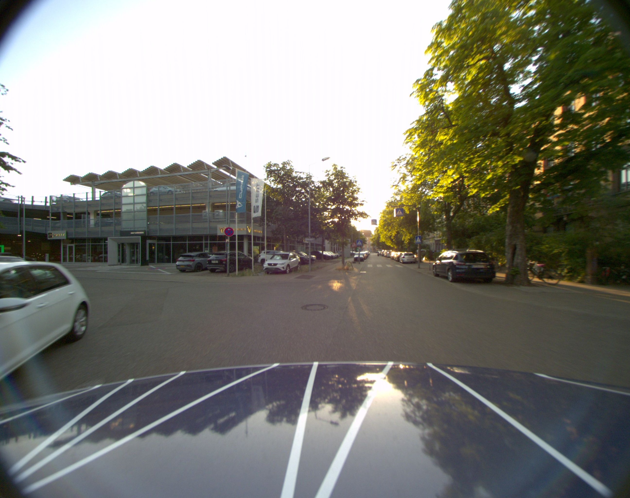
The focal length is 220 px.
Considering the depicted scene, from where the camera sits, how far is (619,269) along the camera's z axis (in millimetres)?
9544

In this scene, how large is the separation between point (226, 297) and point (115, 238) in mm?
23802

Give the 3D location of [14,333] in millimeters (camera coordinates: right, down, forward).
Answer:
(-3481, 940, 2549)

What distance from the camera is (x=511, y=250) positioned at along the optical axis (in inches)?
400

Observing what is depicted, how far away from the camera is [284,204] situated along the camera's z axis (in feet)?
66.5

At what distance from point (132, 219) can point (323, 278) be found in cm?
2367

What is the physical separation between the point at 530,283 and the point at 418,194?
10995 mm

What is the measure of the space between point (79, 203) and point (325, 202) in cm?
3035

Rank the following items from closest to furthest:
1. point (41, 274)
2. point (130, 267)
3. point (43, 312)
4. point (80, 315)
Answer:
1. point (43, 312)
2. point (41, 274)
3. point (80, 315)
4. point (130, 267)

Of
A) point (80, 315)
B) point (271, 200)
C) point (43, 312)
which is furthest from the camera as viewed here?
point (271, 200)

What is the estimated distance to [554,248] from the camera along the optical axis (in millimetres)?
11578

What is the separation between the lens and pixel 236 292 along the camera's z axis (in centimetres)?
931

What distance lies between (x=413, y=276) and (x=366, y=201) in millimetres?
6677

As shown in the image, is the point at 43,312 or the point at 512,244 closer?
the point at 43,312

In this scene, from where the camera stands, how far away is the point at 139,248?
24014 mm

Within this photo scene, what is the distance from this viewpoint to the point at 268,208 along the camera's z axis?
20361 millimetres

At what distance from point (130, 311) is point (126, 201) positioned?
24939mm

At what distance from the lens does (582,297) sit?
7.90m

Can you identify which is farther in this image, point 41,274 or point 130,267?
point 130,267

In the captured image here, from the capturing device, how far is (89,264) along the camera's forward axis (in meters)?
26.6

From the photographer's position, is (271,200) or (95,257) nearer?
(271,200)

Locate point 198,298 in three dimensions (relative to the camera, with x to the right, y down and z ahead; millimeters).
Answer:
(-4291, 1702, 8056)

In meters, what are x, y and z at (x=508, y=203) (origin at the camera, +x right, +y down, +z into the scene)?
(9.16, -2.26, 10.54)
